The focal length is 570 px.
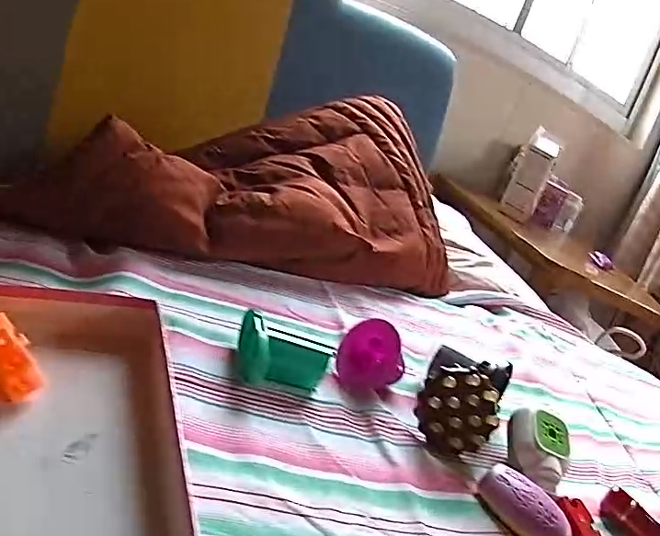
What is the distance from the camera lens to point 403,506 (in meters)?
0.315

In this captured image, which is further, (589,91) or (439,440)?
(589,91)

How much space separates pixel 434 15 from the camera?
1.414 metres

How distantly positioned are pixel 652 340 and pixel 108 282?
6.206 ft

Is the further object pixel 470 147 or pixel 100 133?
pixel 470 147

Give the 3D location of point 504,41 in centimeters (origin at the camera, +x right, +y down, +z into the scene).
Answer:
(50.3, -68.6, 150.5)

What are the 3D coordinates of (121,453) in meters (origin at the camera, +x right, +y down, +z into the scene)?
(-0.106, 0.092, 0.262)

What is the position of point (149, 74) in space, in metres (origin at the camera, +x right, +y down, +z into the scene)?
(-0.308, -0.372, 0.957)

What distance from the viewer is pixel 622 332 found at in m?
1.149

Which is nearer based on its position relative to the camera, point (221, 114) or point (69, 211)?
point (69, 211)

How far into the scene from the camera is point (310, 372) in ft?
1.266

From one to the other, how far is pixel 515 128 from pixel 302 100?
0.795 m

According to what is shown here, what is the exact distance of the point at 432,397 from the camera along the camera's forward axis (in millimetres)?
384

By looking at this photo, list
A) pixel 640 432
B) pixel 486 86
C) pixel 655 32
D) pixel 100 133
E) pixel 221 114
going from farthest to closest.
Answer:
pixel 655 32 → pixel 486 86 → pixel 221 114 → pixel 640 432 → pixel 100 133

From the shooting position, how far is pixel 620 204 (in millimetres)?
1790

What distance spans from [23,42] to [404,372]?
2.893ft

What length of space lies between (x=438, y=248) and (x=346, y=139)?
0.196 meters

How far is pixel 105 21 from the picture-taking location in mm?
908

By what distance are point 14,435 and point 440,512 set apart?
25.6 cm

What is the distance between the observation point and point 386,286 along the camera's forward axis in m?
0.638

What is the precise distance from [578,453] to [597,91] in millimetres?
1590

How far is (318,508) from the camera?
0.935ft

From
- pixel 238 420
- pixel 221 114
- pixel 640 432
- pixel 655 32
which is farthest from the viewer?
pixel 655 32
